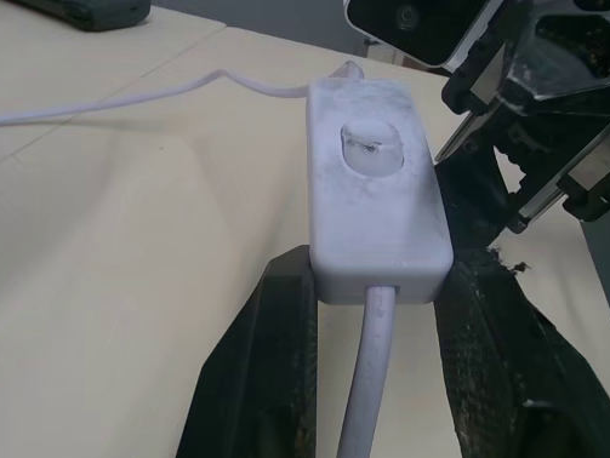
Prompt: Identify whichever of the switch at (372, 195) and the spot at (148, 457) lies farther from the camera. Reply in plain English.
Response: The spot at (148, 457) is the more distant one.

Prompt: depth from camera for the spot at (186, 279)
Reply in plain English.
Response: It's about 0.260 m away.

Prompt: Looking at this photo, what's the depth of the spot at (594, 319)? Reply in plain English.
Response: About 0.285 m from the camera.

